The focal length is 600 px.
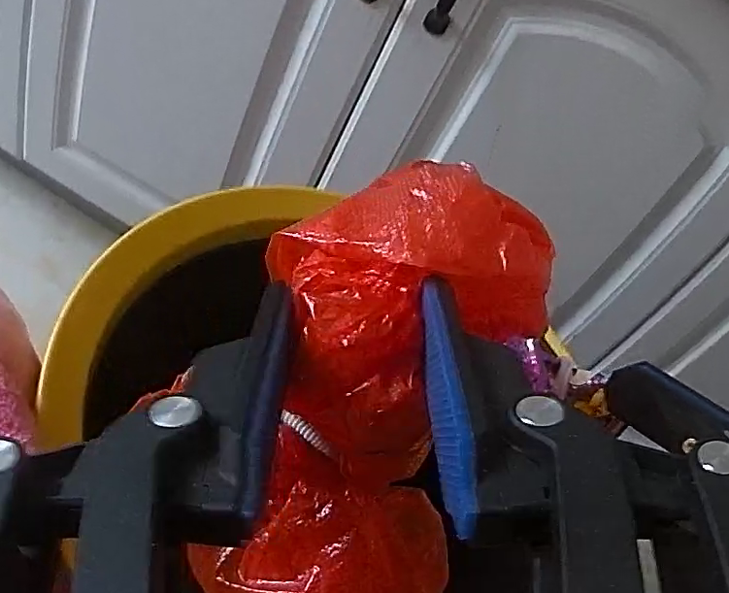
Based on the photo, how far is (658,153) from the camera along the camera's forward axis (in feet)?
1.59

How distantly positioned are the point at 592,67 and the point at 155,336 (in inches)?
15.68

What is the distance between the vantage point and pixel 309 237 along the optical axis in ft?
0.43

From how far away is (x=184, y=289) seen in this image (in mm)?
284

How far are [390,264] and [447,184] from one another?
39 mm

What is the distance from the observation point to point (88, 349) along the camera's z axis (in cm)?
21.3

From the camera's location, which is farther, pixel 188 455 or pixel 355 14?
pixel 355 14

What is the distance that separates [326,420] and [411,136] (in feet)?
1.52

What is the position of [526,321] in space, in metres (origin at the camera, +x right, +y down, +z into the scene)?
(0.039, 0.007, 0.143)

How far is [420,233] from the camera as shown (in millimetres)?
128

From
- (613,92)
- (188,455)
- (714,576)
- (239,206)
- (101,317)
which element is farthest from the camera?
(613,92)

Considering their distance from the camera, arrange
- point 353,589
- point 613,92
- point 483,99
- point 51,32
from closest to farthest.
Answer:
point 353,589
point 613,92
point 483,99
point 51,32

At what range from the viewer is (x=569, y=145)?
0.51 meters

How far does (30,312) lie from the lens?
2.459 feet

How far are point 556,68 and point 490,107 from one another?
2.78 inches

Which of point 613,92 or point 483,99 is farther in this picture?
point 483,99

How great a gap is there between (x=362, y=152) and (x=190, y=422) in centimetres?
52.1

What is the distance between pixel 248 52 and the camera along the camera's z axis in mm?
528

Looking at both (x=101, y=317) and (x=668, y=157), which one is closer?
(x=101, y=317)

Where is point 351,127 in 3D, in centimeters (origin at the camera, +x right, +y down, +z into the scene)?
(-1.2, -16.2, 55.8)

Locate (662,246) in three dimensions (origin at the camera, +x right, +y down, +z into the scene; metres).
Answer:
(0.303, -0.039, 0.556)

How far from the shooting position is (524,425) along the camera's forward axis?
3.17 inches

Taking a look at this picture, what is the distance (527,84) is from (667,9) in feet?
0.46
